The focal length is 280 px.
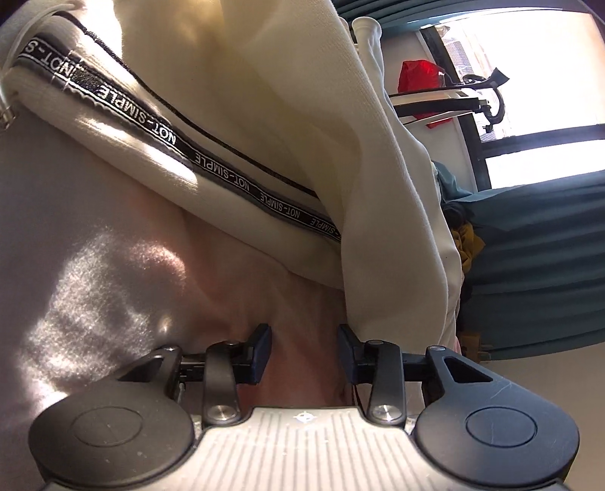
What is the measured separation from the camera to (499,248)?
1.441 m

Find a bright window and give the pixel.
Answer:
(529, 56)

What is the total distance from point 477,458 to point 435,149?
164.4 cm

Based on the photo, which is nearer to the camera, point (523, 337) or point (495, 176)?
point (495, 176)

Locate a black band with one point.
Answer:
(212, 166)

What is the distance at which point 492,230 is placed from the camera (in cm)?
138.7

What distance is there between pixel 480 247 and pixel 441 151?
22.49 inches

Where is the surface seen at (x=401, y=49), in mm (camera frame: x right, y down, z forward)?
(514, -1158, 1152)

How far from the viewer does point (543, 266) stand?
1353mm

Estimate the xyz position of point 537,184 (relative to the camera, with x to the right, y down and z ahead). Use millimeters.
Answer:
(1205, -410, 1075)

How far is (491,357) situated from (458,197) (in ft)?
4.691

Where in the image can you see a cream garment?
(302,94)

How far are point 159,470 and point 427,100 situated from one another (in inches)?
37.49

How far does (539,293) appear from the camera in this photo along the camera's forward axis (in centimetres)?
145.2

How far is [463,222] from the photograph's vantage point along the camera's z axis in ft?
4.081

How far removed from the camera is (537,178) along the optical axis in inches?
50.29

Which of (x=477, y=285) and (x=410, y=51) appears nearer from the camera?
(x=410, y=51)

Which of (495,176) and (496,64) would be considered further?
(495,176)

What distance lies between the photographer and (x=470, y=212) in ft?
4.281

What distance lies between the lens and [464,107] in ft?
2.163
